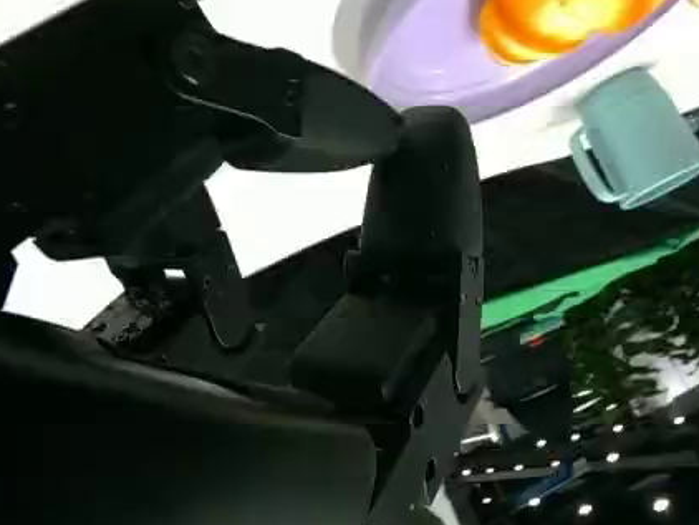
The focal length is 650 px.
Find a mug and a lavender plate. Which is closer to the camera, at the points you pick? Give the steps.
Mug: pixel (646, 149), depth: about 50.3 cm
Lavender plate: pixel (429, 58), depth: about 34.5 cm
Compare the depths: 34.5 < 50.3
Closer to the camera: lavender plate
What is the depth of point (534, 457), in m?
5.139
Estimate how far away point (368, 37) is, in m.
0.301
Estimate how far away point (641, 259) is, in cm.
112.1
